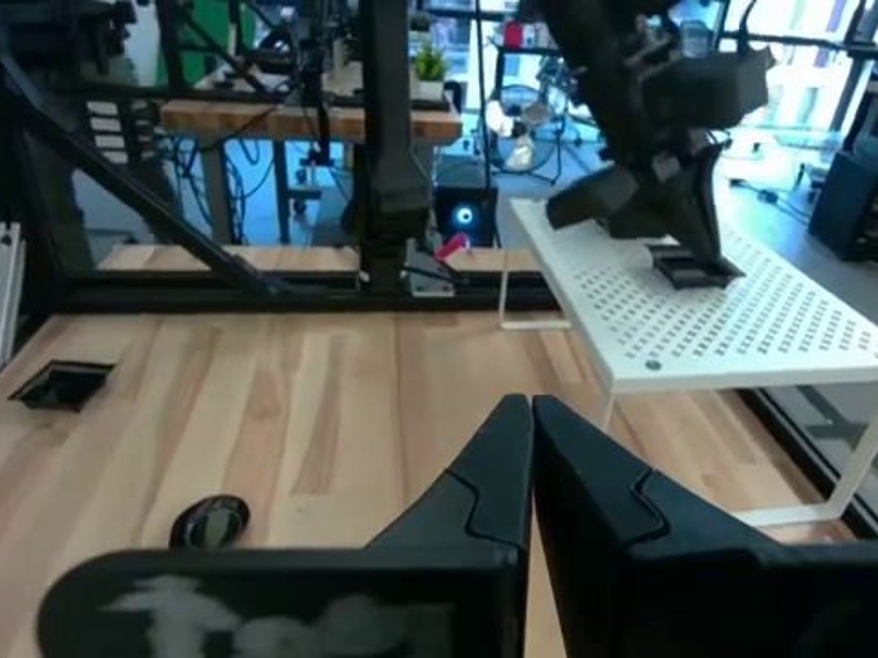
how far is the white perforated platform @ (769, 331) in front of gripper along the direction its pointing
30 centimetres

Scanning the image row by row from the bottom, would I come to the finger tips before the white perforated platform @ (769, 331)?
yes

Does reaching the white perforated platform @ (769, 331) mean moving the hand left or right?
right

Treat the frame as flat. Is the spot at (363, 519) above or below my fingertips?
below

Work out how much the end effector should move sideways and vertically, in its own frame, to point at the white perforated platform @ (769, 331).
19 centimetres to the right, 10 centimetres down

